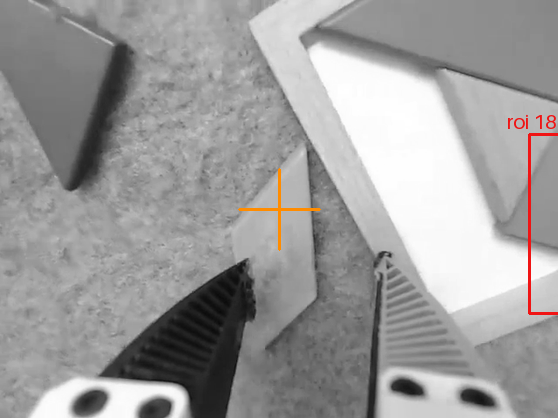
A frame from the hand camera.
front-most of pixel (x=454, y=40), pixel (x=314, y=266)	pixel (x=454, y=40)
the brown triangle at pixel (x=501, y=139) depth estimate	10.4 centimeters
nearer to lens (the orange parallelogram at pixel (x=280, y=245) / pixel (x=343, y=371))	the orange parallelogram at pixel (x=280, y=245)
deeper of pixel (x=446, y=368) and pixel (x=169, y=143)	pixel (x=169, y=143)
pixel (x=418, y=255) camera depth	12.4 centimeters
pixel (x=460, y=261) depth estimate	12.4 centimeters
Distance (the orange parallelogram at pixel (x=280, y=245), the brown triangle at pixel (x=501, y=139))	6.7 centimeters
